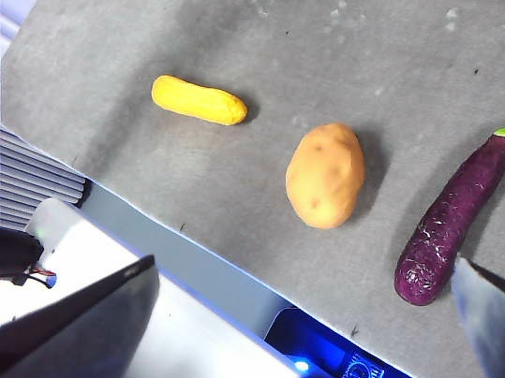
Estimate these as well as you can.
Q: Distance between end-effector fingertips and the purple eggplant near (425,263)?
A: Approximately 197 millimetres.
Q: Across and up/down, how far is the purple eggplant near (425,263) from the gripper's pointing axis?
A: 87 millimetres to the right; 93 millimetres down.
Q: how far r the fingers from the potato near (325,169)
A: Approximately 213 millimetres.
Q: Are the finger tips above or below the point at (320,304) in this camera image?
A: Above.
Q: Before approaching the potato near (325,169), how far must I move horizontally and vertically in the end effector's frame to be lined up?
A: 15 millimetres to the right; 40 millimetres down.
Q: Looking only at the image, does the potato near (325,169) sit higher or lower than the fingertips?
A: Higher.
